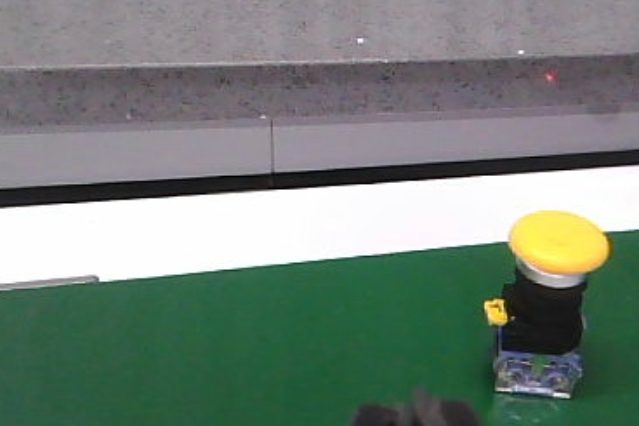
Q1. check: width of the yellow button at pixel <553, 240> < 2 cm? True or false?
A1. False.

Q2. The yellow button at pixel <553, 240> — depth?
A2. 33.4 cm.

